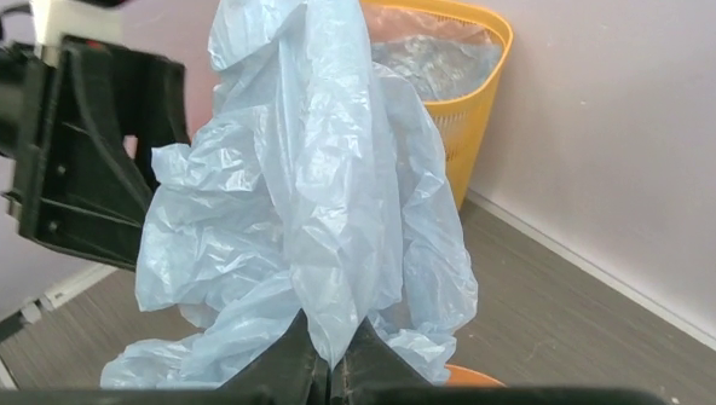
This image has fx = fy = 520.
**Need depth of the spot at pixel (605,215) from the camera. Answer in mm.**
762 millimeters

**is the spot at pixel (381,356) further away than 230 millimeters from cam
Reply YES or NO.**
NO

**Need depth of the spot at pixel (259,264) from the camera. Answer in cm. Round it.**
18 centimeters

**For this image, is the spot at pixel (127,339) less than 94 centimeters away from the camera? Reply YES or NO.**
YES

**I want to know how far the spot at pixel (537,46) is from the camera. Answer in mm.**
714 millimeters

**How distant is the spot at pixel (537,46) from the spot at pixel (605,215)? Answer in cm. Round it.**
26 centimeters

